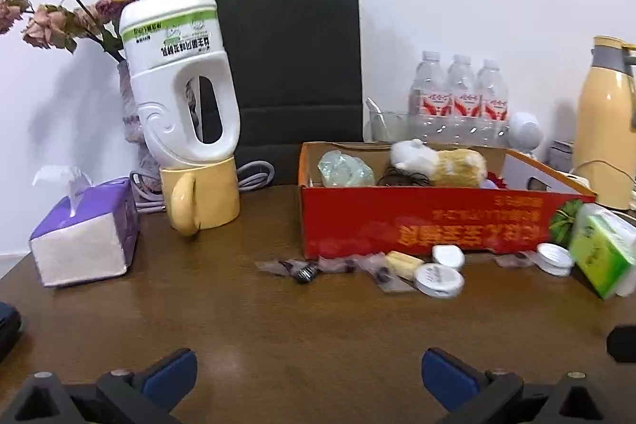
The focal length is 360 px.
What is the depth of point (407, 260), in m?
0.30
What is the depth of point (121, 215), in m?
0.32
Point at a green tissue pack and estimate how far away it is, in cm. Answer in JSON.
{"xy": [608, 249], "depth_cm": 23.6}
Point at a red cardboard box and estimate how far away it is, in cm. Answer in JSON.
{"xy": [427, 226], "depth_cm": 31.2}
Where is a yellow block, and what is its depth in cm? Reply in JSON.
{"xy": [403, 261], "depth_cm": 30.3}
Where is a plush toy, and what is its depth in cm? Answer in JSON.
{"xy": [441, 161], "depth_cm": 44.6}
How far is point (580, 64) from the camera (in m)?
0.52
